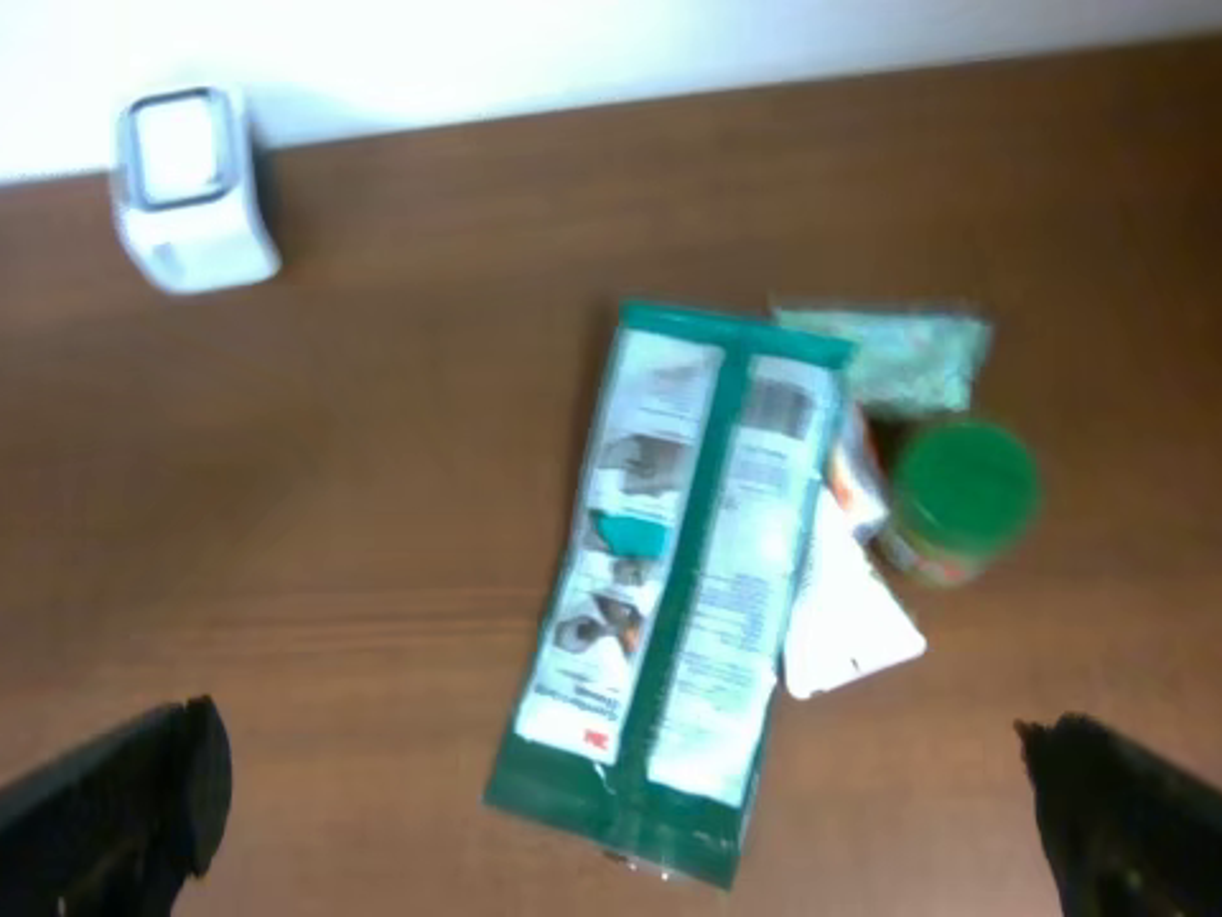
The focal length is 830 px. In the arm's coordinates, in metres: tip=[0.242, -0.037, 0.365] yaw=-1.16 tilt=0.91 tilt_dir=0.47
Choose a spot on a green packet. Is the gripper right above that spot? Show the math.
Green packet: pixel (627, 765)
Spot straight below the gripper: (665, 855)
Error right in the picture ≈ -0.018 m
Error up in the picture ≈ 0.043 m
Picture right, in the arm's axes = (cos(yaw), sin(yaw)) = (cos(-1.16), sin(-1.16)) = (0.399, -0.917)
Picture up, in the arm's axes = (-sin(yaw), cos(yaw)) = (0.917, 0.399)
Move = error right × picture right + error up × picture up = -0.018 × (0.399, -0.917) + 0.043 × (0.917, 0.399) = (0.032, 0.034) m
Goal = tip + move = (0.242, -0.037) + (0.032, 0.034) = (0.274, -0.003) m
Length of the move = √(0.032² + 0.034²) = 0.047 m
Lined up (within 0.02 m)? 0.047 ≥ 0.02, so no
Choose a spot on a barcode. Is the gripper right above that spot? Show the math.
Barcode: pixel (780, 406)
Spot straight below the gripper: (665, 855)
Error right in the picture ≈ 0.070 m
Error up in the picture ≈ 0.225 m
Picture right, in the arm's axes = (cos(yaw), sin(yaw)) = (cos(-1.16), sin(-1.16)) = (0.399, -0.917)
Picture up, in the arm's axes = (-sin(yaw), cos(yaw)) = (0.917, 0.399)
Move = error right × picture right + error up × picture up = 0.070 × (0.399, -0.917) + 0.225 × (0.917, 0.399) = (0.234, 0.026) m
Goal = tip + move = (0.242, -0.037) + (0.234, 0.026) = (0.476, -0.011) m
Length of the move = √(0.234² + 0.026²) = 0.235 m
Lined up (within 0.02 m)? 0.235 ≥ 0.02, so no
